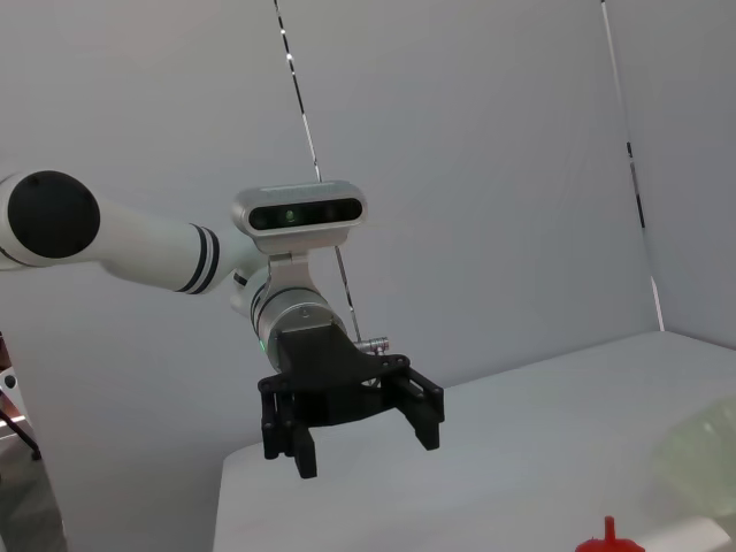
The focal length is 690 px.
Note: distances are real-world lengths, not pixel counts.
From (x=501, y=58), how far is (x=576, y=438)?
48.5 centimetres

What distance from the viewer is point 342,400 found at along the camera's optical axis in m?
0.403

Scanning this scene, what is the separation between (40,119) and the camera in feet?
2.675

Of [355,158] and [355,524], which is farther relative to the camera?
[355,158]

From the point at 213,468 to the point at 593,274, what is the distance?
561 mm

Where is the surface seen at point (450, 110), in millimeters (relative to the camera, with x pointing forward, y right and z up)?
(888, 95, 212)

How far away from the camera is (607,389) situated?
0.785 meters

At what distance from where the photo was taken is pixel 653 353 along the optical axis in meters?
0.869

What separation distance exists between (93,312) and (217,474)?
0.256m

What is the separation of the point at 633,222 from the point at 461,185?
0.240 m

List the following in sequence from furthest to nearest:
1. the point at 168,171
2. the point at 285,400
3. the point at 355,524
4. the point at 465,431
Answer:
the point at 168,171, the point at 465,431, the point at 355,524, the point at 285,400

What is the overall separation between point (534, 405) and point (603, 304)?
23.2 cm

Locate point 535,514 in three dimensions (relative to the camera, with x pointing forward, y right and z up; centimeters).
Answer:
(55.4, 12.6, -18.7)

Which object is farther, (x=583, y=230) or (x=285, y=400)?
(x=583, y=230)

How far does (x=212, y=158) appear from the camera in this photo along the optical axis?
0.852m

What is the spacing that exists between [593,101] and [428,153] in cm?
22.8

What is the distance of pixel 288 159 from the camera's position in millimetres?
865

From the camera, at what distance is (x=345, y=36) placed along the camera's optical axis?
0.860 meters

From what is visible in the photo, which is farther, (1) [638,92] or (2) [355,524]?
(1) [638,92]

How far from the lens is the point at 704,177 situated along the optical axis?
0.793 metres

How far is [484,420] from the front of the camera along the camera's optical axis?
77.5 centimetres

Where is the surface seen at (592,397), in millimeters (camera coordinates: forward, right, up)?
(771, 239, -132)

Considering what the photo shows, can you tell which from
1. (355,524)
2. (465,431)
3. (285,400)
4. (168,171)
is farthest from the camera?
(168,171)
